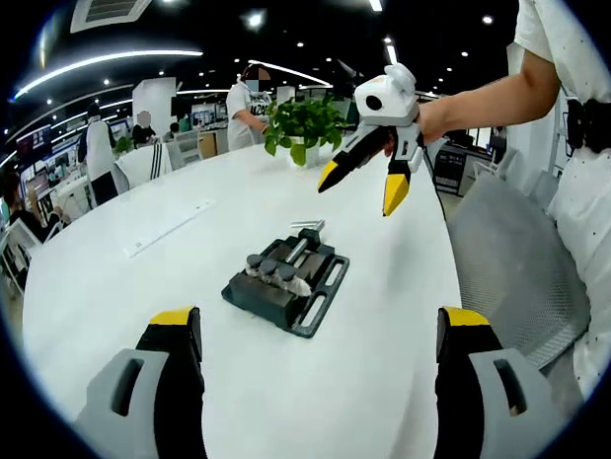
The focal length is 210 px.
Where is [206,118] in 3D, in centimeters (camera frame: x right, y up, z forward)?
(-294.3, 319.6, 501.4)

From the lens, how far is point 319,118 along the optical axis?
0.709 meters

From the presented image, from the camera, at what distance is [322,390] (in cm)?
16.4

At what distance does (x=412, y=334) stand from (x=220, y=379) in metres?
0.229

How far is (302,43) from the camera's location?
128.95 inches

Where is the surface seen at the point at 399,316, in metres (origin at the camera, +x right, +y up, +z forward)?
(0.122, -0.116, 0.238)

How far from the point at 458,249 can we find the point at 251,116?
1.492 metres

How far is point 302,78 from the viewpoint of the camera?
195.31 inches

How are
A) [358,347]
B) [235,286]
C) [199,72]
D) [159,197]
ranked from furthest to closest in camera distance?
[199,72], [159,197], [235,286], [358,347]

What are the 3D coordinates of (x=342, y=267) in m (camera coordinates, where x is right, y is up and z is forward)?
(0.056, -0.059, 0.314)

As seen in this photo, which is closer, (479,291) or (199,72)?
(479,291)

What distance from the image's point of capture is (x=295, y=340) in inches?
8.62

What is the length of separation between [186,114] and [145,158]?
3.150 metres

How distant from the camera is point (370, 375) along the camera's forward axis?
0.568 ft

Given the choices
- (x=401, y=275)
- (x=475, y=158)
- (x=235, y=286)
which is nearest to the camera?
(x=235, y=286)

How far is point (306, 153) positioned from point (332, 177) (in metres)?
0.548

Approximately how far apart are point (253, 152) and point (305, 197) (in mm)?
839

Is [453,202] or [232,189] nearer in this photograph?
[232,189]

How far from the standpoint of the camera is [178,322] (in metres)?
0.079

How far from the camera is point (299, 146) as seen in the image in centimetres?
73.7

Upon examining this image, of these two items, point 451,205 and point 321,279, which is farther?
point 451,205

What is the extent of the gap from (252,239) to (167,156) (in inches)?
36.82

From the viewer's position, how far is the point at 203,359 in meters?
0.185
